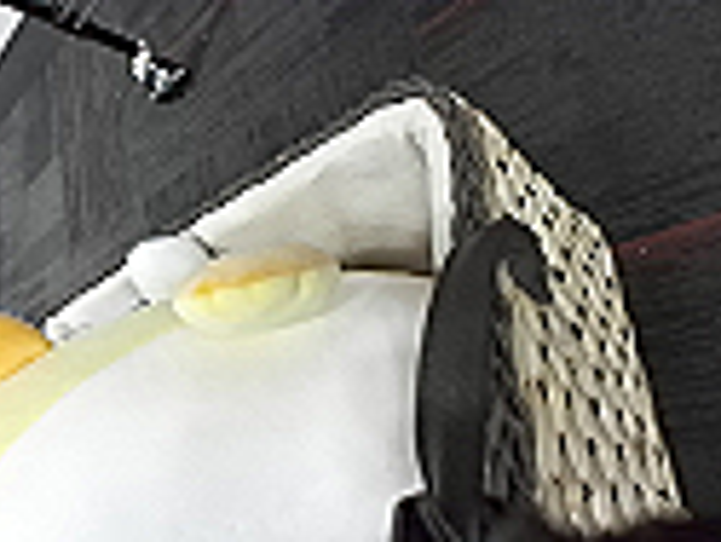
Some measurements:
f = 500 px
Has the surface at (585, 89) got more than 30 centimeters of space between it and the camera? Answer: Yes.
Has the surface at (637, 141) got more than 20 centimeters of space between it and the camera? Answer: Yes.
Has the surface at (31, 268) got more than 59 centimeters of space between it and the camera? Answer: Yes.
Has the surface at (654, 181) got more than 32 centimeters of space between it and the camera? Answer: Yes.
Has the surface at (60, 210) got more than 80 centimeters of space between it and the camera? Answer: Yes.
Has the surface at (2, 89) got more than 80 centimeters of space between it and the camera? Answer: Yes.
